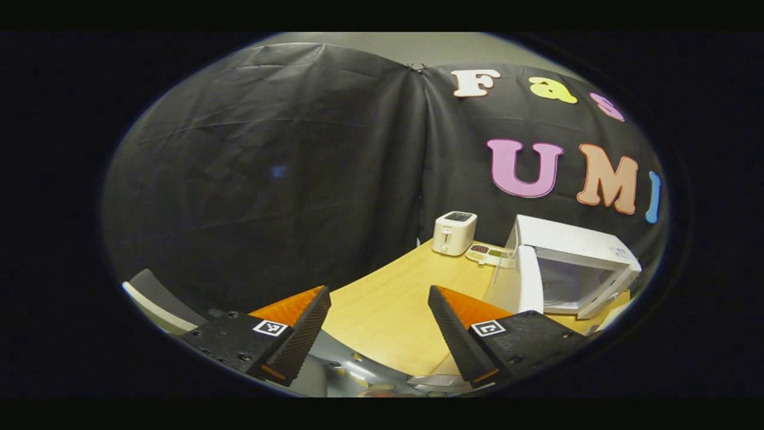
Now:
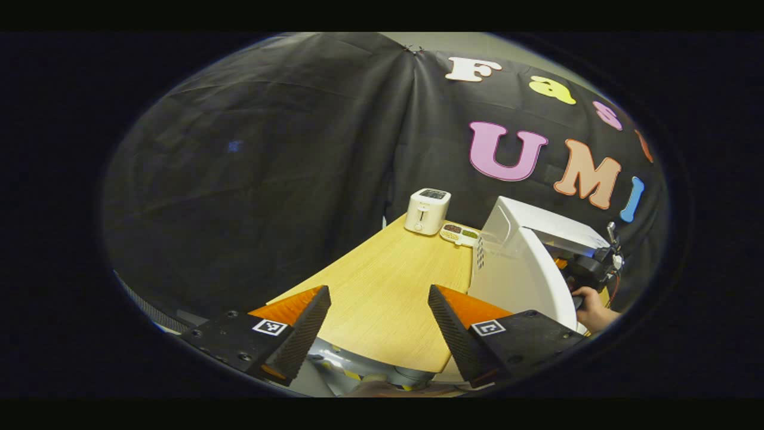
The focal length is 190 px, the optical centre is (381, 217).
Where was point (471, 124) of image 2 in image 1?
[488, 143]
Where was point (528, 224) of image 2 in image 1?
[533, 241]
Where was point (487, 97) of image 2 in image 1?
[496, 111]
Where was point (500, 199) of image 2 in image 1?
[517, 218]
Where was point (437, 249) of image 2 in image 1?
[460, 268]
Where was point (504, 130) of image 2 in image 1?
[519, 145]
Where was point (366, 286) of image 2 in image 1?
[386, 299]
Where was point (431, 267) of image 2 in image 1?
[452, 283]
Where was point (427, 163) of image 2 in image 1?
[453, 186]
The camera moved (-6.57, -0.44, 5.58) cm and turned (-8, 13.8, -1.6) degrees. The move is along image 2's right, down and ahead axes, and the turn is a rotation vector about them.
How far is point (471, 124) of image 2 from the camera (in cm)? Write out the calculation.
In image 1: (488, 143)
Lens distortion: too large to triangulate
Depth by eye ≈ 61.8 cm
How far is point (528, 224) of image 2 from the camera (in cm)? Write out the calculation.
In image 1: (533, 241)
Lens distortion: too large to triangulate
Depth by eye ≈ 28.0 cm
